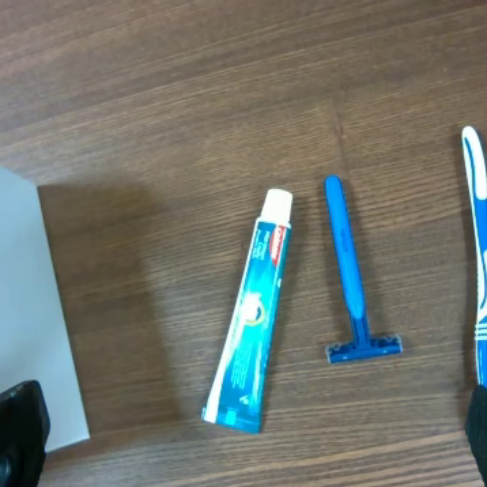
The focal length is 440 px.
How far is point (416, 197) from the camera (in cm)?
27.6
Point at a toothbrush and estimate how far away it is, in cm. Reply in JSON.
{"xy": [472, 151], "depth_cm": 26.7}
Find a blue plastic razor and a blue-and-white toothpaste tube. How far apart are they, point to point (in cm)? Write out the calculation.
Blue plastic razor: pixel (367, 347), depth ≈ 24.7 cm
Blue-and-white toothpaste tube: pixel (234, 406), depth ≈ 25.6 cm
Offset in the image plane ≈ 8.4 cm
Depth offset = 25.6 - 24.7 = 0.9 cm
Total distance = √(offset in the image plane² + depth offset²) = √(8.4² + 0.9²) = 8.4 cm
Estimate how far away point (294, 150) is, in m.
0.299
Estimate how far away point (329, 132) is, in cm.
29.7
